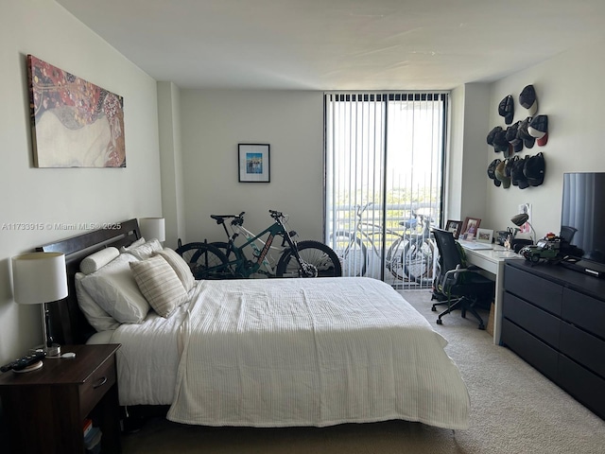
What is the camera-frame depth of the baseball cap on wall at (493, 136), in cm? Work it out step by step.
Opposite edges: (499, 126), (488, 144)
True size parallel to the image plane ≈ 24.4 cm
Size in the image = √((499 − 488)² + (144 − 126)²) = 21 px
Focal length ≈ 400 px
Distance = focal length × true size / size in the image = 400 × 24.4 / 21 = 464.8 cm
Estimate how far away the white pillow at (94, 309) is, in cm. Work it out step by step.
Opposite edges: (75, 273), (116, 329)
True size parallel to the image plane ≈ 40.2 cm
Size in the image = √((116 − 75)² + (329 − 273)²) = 69 px
Distance = focal length × true size / size in the image = 400 × 40.2 / 69 = 233.0 cm
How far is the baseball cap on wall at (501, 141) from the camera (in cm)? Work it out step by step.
Opposite edges: (497, 126), (502, 151)
True size parallel to the image plane ≈ 27.4 cm
Size in the image = √((502 − 497)² + (151 − 126)²) = 25 px
Distance = focal length × true size / size in the image = 400 × 27.4 / 25 = 438.4 cm
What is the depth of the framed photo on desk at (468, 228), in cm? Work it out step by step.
Opposite edges: (473, 217), (467, 239)
True size parallel to the image plane ≈ 26.7 cm
Size in the image = √((473 − 467)² + (239 − 217)²) = 23 px
Distance = focal length × true size / size in the image = 400 × 26.7 / 23 = 464.3 cm
